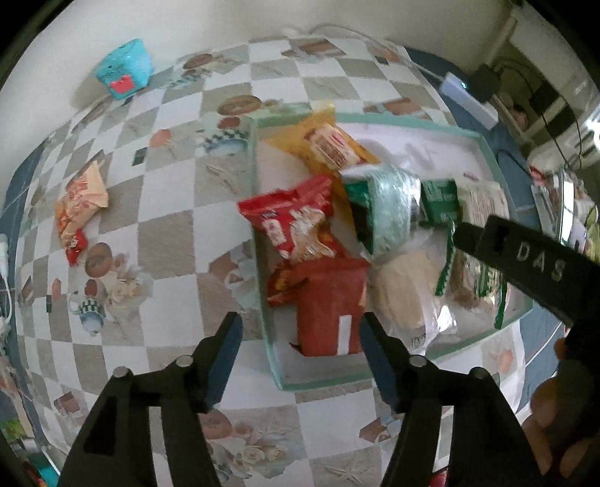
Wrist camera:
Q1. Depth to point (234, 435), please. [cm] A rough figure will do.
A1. 16 cm.

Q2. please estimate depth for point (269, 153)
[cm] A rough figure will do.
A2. 20 cm.

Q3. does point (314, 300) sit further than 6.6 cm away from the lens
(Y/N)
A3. Y.

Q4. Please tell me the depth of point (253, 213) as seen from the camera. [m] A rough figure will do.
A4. 0.15 m.

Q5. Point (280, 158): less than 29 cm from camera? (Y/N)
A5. Y.

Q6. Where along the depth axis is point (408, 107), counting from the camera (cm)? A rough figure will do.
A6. 24 cm.

